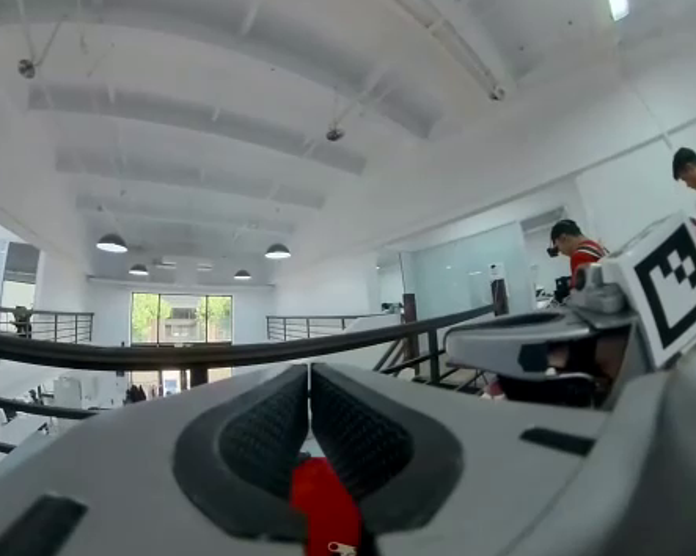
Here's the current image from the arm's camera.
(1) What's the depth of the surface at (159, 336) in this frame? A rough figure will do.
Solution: About 5.8 meters
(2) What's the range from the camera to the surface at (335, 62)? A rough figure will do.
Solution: About 2.0 meters
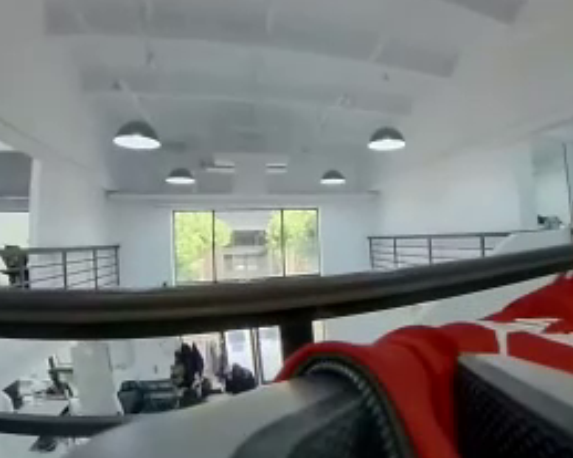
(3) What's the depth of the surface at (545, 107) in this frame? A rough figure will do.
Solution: About 2.8 meters
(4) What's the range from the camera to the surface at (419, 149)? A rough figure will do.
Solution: About 5.7 meters
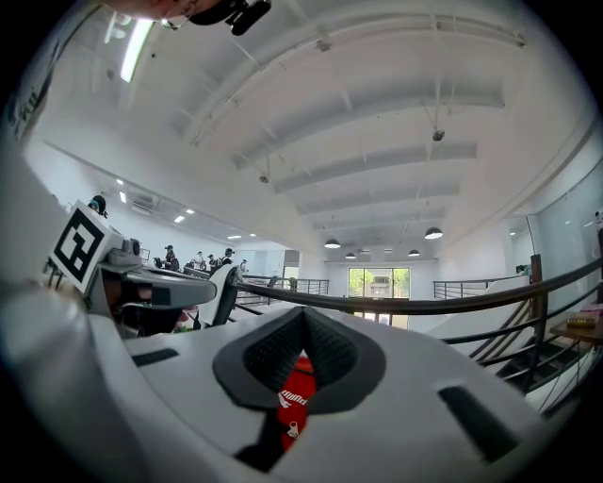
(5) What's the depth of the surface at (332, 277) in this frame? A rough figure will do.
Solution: About 7.8 meters
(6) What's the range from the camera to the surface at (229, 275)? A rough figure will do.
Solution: About 1.0 meters
